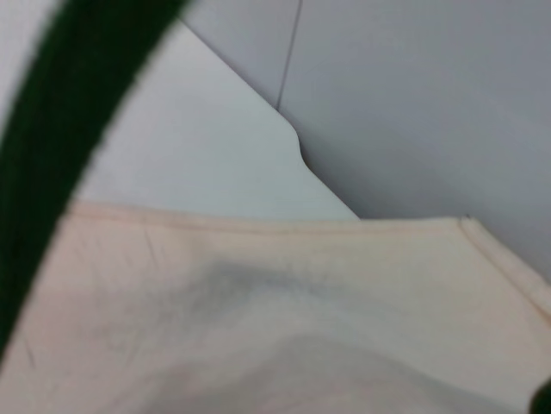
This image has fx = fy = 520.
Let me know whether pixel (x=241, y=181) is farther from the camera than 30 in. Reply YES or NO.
NO

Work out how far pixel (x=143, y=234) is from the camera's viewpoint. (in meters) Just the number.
0.339

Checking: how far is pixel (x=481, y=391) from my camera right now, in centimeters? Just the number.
30.8

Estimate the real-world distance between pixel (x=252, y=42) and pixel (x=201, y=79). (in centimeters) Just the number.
6.0

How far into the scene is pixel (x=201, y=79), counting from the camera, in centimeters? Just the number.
50.2

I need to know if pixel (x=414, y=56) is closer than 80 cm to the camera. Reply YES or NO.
YES

